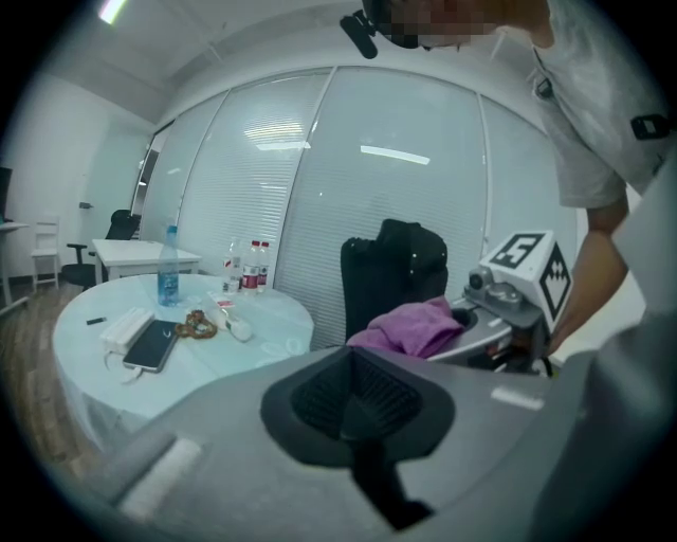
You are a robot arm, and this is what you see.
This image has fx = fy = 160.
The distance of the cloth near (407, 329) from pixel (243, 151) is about 1.397 metres.
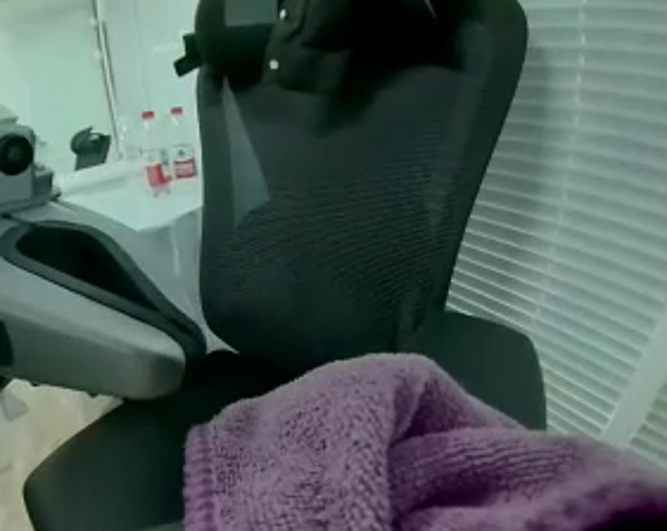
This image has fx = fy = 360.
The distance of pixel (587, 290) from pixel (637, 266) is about 0.071 metres.
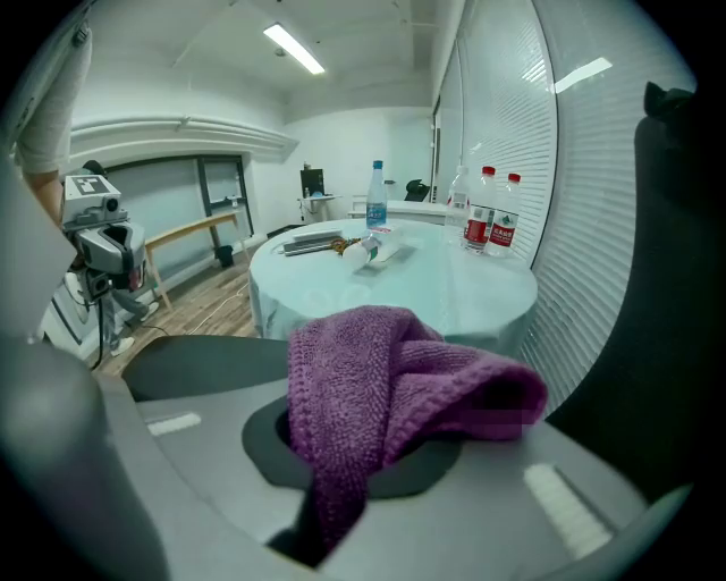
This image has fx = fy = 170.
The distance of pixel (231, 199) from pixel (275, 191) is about 1.072 metres.
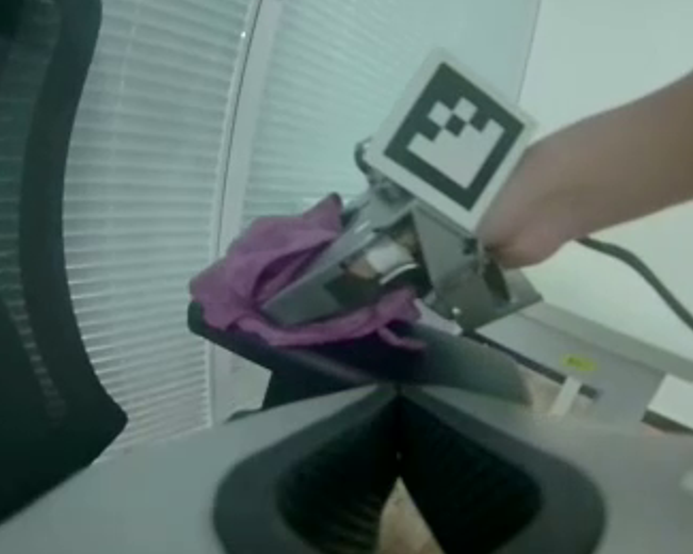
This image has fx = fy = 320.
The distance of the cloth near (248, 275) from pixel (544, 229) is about 0.169 metres.
